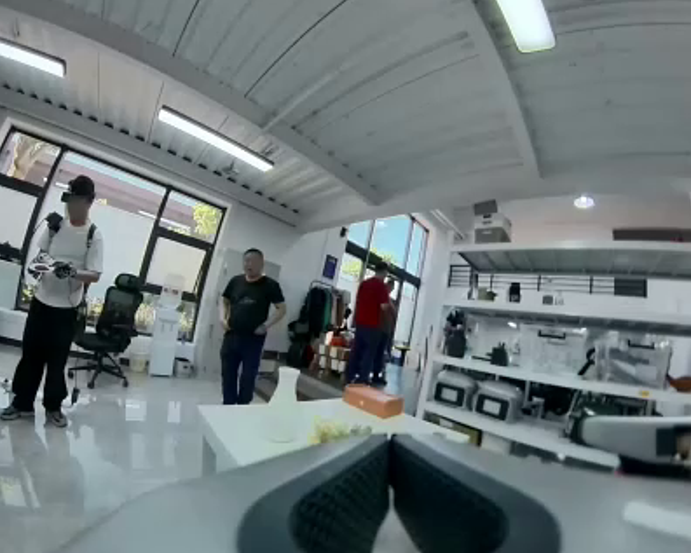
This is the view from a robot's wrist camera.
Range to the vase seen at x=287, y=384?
Around 68cm

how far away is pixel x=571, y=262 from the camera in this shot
Around 150cm

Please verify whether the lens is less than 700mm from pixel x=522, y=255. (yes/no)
No

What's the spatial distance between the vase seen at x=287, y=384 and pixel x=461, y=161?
Around 257cm

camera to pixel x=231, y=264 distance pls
Around 353cm

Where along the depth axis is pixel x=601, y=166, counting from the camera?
Around 160cm

